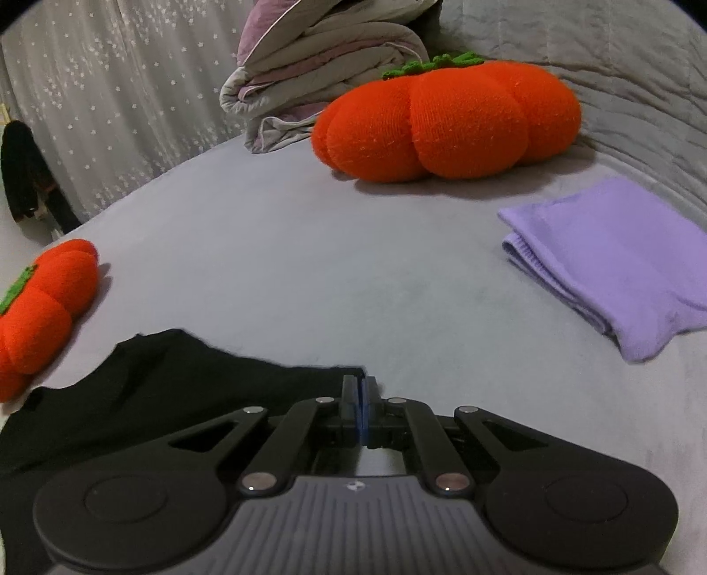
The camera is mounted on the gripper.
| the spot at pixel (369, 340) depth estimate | 23 cm. |
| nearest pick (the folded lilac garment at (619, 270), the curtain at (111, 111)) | The folded lilac garment. |
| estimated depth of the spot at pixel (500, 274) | 24 cm. |
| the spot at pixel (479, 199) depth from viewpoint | 32 cm. |
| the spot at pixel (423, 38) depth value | 69 cm. |
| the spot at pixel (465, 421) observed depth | 8 cm. |
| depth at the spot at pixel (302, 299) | 28 cm. |
